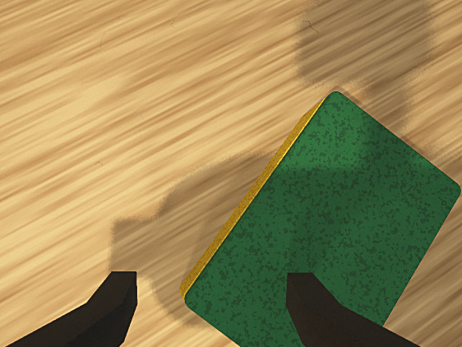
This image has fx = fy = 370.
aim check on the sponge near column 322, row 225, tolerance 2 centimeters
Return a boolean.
false

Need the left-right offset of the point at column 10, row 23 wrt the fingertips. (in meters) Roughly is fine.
Measured sideways from the fingers, the position of the point at column 10, row 23 is 0.09 meters left.

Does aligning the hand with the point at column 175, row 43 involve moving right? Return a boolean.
false

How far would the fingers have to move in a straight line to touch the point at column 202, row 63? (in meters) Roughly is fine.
The Euclidean distance from the gripper fingertips to the point at column 202, row 63 is 0.11 meters.

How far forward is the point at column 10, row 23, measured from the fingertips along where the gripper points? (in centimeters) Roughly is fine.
The remaining forward travel before the fingers are even with the point at column 10, row 23 is 6 centimeters.

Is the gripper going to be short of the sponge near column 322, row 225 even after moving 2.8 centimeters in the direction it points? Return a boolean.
false

